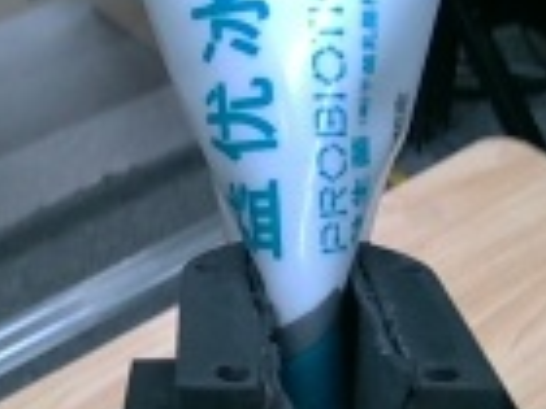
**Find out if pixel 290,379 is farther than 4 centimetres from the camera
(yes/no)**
yes

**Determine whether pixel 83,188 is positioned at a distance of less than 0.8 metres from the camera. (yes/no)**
no

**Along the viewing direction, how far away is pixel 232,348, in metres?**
Somewhere near 0.082 metres.

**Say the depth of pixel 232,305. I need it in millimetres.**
89 millimetres.

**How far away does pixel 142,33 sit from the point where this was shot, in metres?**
Depth: 1.975 metres.

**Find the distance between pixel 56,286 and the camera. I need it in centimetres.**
Close to 137.0 centimetres.

